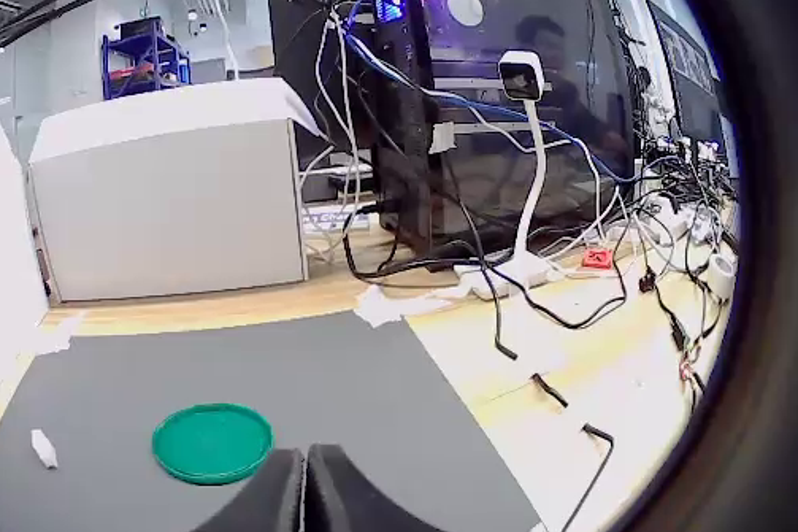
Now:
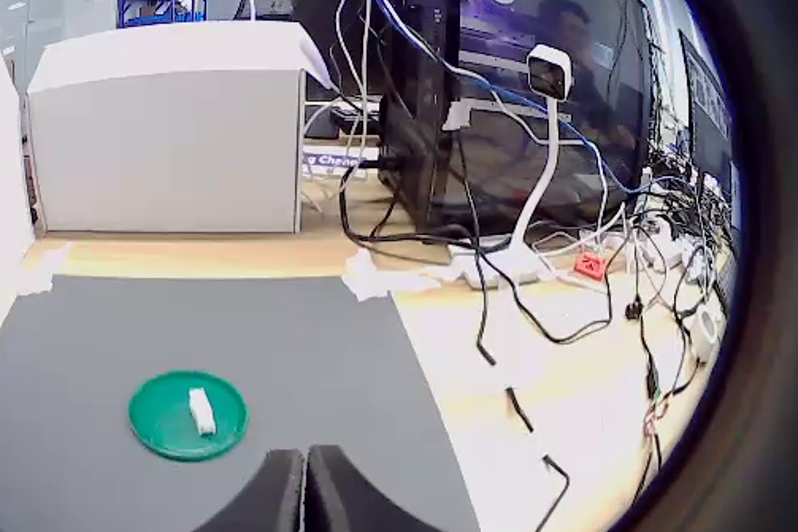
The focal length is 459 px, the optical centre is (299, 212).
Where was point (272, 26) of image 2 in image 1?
[256, 82]
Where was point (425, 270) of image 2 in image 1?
[435, 293]
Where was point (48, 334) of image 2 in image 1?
[68, 385]
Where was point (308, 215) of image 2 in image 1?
[315, 265]
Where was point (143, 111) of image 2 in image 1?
[144, 176]
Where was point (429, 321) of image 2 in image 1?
[444, 334]
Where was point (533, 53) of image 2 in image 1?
[503, 59]
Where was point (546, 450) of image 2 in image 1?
[584, 420]
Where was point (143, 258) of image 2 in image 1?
[158, 317]
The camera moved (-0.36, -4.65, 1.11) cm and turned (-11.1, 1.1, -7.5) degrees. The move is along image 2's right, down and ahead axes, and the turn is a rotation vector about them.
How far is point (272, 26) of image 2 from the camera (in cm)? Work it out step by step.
Match in image 1: (256, 82)
Lens distortion: too large to triangulate
Estimated depth ≈ 46.9 cm
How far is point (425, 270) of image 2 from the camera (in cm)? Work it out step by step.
Match in image 1: (435, 293)
Lens distortion: too large to triangulate
Estimated depth ≈ 45.6 cm
